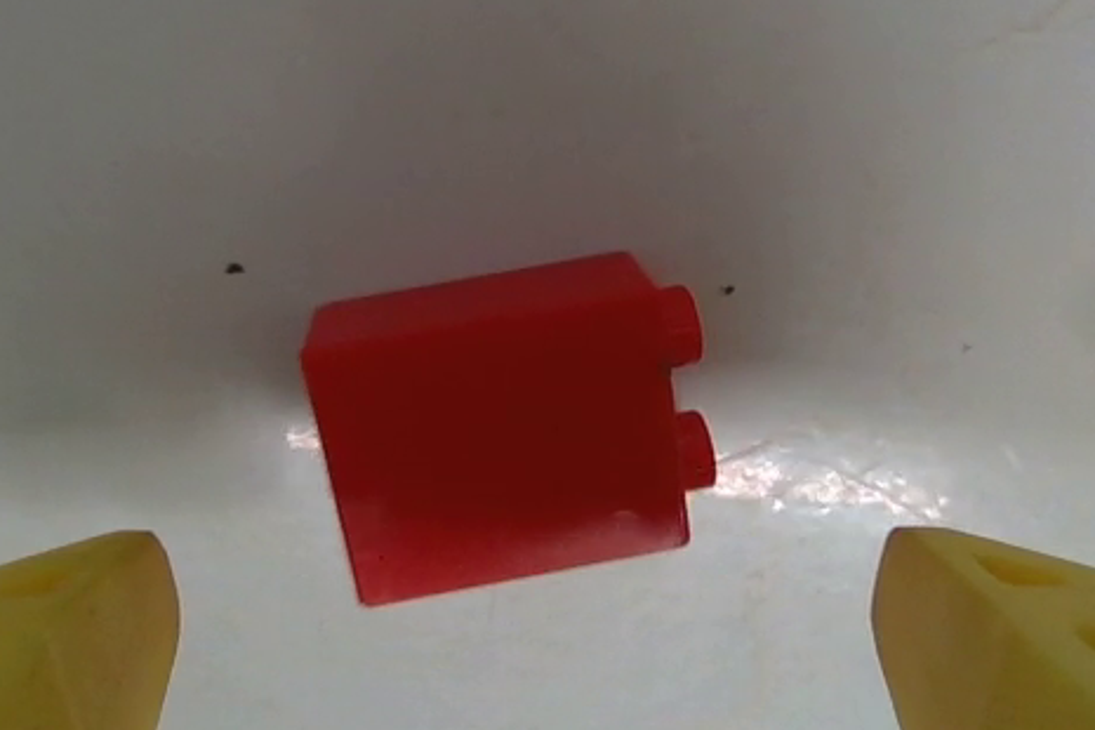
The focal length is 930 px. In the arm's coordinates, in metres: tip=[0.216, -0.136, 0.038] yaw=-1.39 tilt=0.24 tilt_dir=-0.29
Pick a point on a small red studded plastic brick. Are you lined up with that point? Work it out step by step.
Small red studded plastic brick: at (502, 434)
Going straight down, the gripper lands at: (514, 536)
Error right in the picture ≈ -0.001 m
Error up in the picture ≈ 0.012 m
Picture right, in the arm's axes = (cos(yaw), sin(yaw)) = (cos(-1.39), sin(-1.39)) = (0.180, -0.984)
Picture up, in the arm's axes = (-sin(yaw), cos(yaw)) = (0.984, 0.180)
Move = error right × picture right + error up × picture up = -0.001 × (0.180, -0.984) + 0.012 × (0.984, 0.180) = (0.012, 0.003) m
New position = tip + move = (0.216, -0.136) + (0.012, 0.003) = (0.228, -0.133) m
Length of the move = √(0.012² + 0.003²) = 0.012 m
Lined up (within 0.02 m)? 0.012 < 0.02, so yes
